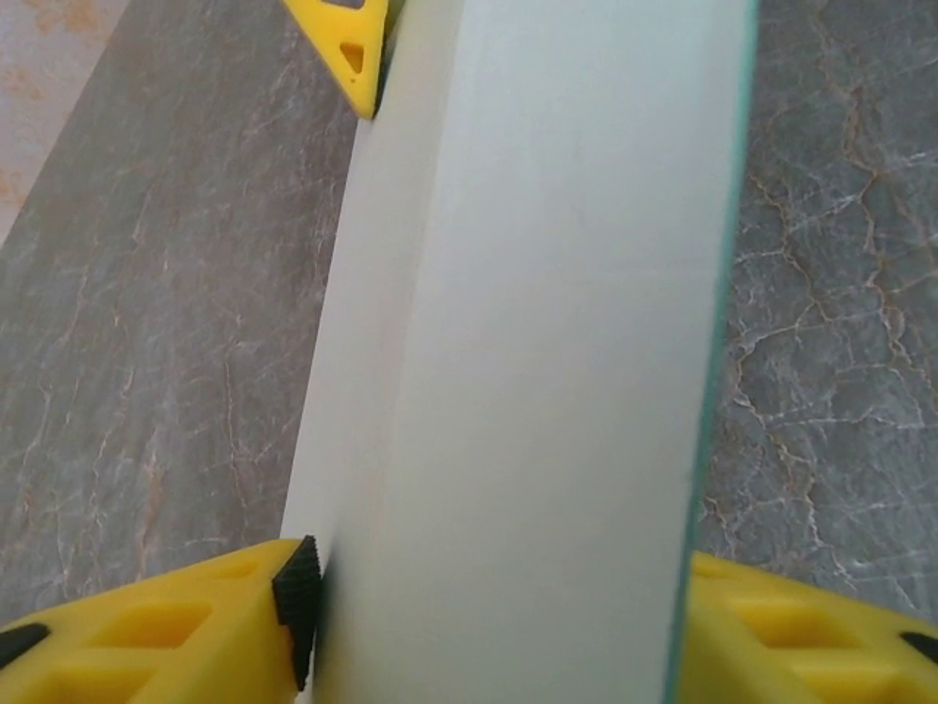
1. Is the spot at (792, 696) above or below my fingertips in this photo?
In the photo, the spot at (792, 696) is below the fingertips.
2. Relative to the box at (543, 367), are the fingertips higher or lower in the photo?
The fingertips are lower in the photo.
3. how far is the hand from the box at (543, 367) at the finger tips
The gap is 4.7 centimetres.
